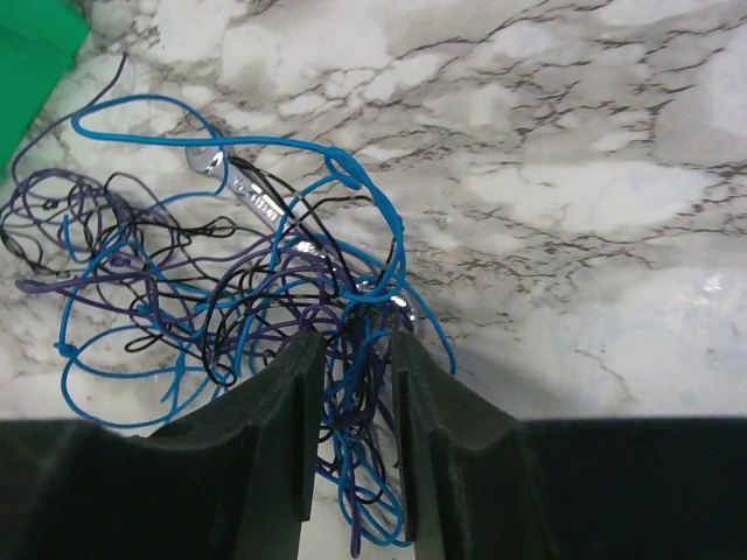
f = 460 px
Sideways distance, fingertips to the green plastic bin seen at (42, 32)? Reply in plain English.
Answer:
Just about 18.1 centimetres to the left.
